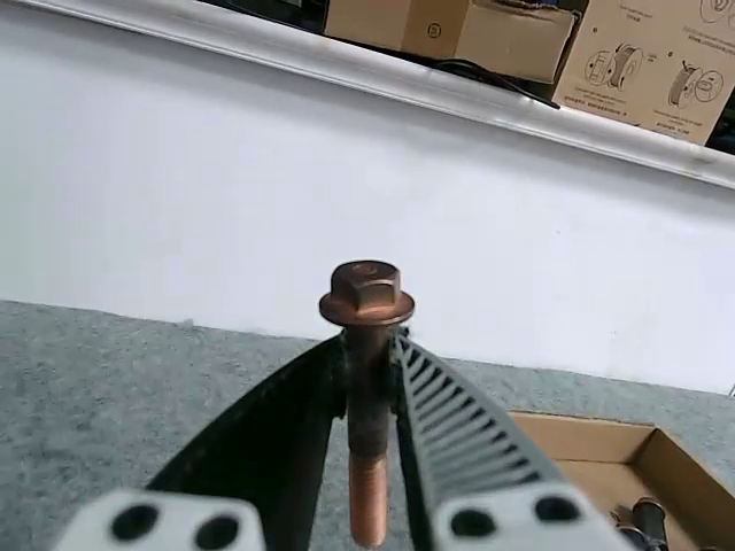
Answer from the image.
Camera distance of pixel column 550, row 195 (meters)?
Around 0.499 m.
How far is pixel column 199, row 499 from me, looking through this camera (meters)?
I'd estimate 0.079 m.
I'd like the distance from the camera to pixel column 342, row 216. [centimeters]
That's 47.0 cm.
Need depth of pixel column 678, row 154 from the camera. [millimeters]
Somewhere near 465 mm.
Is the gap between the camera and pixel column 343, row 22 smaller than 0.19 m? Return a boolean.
False
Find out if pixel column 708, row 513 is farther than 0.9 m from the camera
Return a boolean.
False
